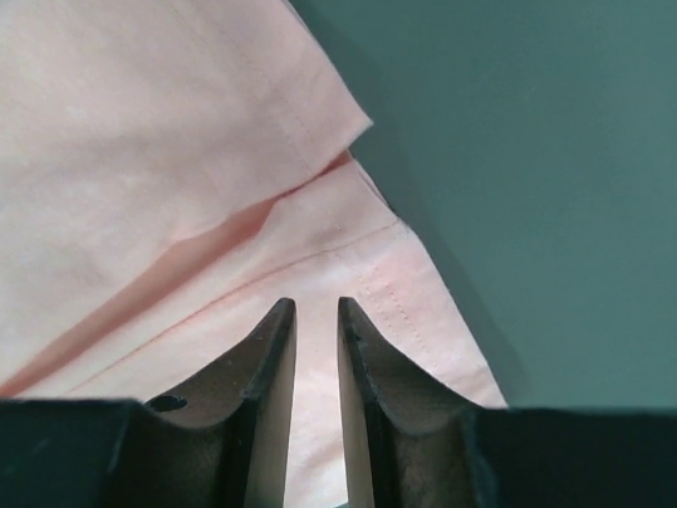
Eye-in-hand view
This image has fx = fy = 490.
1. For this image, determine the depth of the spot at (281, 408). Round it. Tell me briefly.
I'd estimate 11cm.
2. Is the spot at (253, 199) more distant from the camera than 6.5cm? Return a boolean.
True
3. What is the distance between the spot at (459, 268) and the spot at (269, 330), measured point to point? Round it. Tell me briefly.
9cm
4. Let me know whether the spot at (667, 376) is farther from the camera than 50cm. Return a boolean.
False
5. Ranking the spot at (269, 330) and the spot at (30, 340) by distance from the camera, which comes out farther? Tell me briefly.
I think the spot at (30, 340).
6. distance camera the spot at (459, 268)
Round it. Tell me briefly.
About 18cm.
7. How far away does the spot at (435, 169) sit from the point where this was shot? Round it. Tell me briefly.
About 16cm from the camera.
